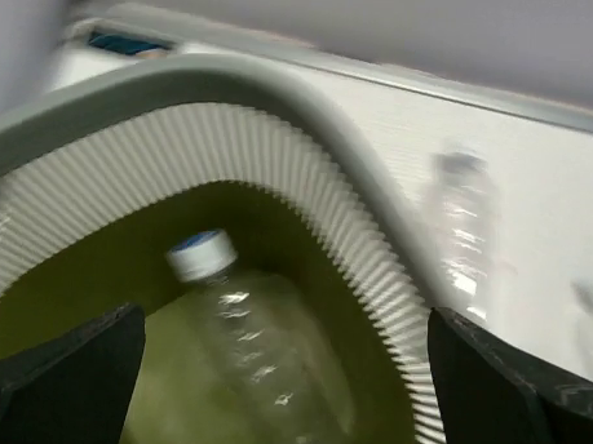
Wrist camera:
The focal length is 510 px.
Please tell me the depth of the point at 268,109 as seen from the camera. [cm] A rough figure will do.
Answer:
The depth of the point at 268,109 is 23 cm.
Please compute the straight-line distance between the point at 235,216 and the point at 44,385. [cm] A rough figure will do.
Answer:
The real-world distance between the point at 235,216 and the point at 44,385 is approximately 25 cm.
Is the point at 44,385 further away from the camera than the point at 255,34?
Answer:
No
Is the point at 235,216 less than 17 cm from the camera?
Answer:
No
From where the camera sits, does the point at 189,216 lie nearer than the point at 492,17?
Answer:
Yes
How far is the point at 47,61 from where the picture was taken (cm)? A rough figure will do.
Answer:
Judging by eye, the point at 47,61 is 58 cm from the camera.
